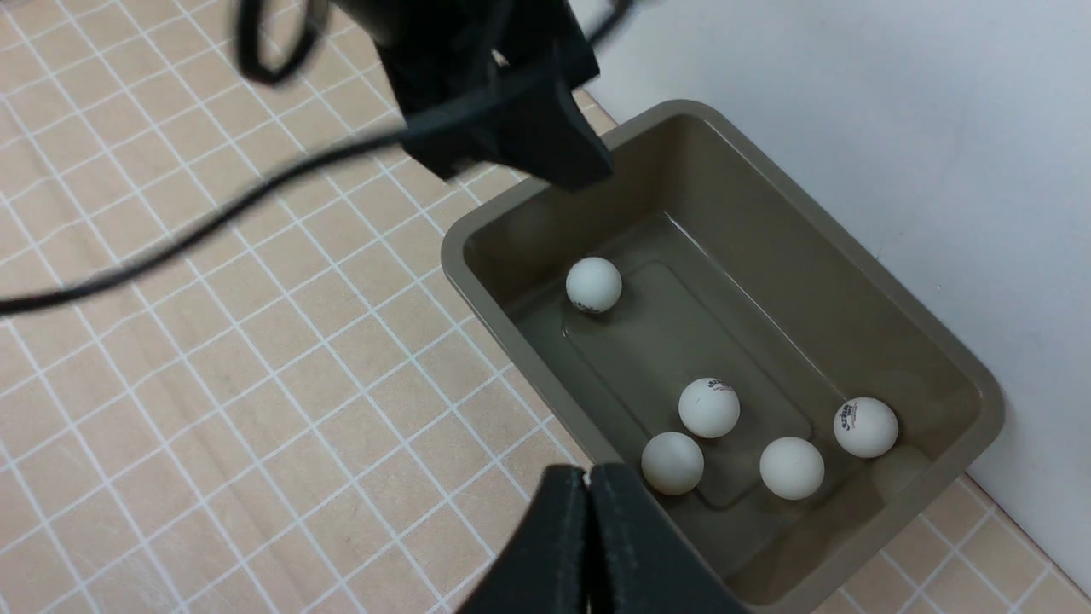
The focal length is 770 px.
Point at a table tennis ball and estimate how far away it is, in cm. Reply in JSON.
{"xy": [710, 399], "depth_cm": 50.1}
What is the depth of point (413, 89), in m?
0.234
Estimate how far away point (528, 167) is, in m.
0.288
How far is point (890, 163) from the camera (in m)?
0.449
